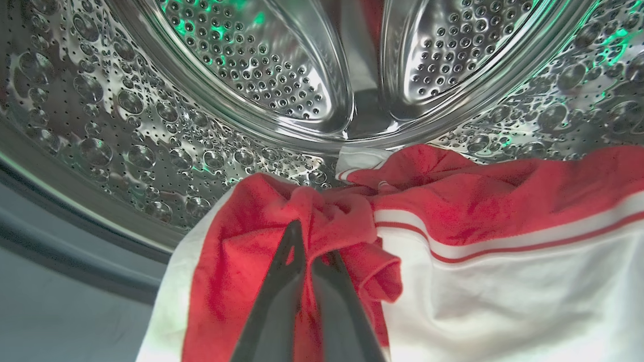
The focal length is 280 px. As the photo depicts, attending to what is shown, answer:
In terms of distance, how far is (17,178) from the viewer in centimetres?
11.7

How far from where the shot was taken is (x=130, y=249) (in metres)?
0.152

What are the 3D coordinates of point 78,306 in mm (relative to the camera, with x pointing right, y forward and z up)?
(-113, 118, -58)

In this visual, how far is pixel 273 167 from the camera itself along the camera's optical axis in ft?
1.236

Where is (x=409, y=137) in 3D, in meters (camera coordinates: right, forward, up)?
(0.122, 0.402, 0.061)

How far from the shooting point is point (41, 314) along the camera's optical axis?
105 millimetres

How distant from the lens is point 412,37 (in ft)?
1.077

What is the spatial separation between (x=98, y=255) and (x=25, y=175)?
5.0 cm

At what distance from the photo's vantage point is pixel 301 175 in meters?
0.389

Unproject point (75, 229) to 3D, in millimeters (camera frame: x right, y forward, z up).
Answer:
(-123, 130, -24)

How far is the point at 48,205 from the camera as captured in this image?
0.124m

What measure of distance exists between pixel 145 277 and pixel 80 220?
1.77 inches

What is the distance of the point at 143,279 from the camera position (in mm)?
149

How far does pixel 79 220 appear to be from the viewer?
0.135m

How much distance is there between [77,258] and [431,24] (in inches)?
14.67
